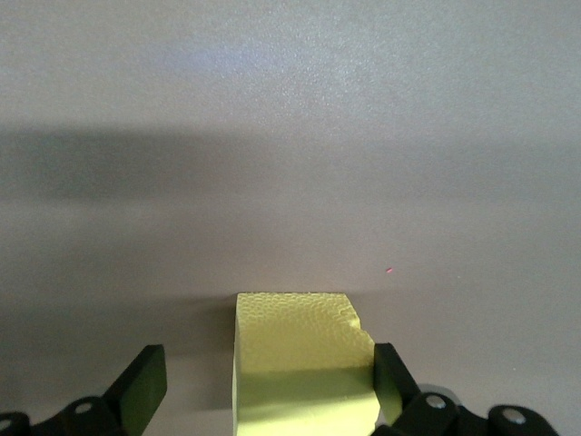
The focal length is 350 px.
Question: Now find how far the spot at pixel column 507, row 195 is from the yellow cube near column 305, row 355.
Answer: 5.4 inches

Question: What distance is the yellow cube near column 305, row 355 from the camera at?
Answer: 5.5 inches

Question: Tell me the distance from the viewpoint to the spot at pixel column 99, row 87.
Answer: 5.6 inches

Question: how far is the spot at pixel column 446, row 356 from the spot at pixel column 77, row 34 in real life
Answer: 9.9 inches

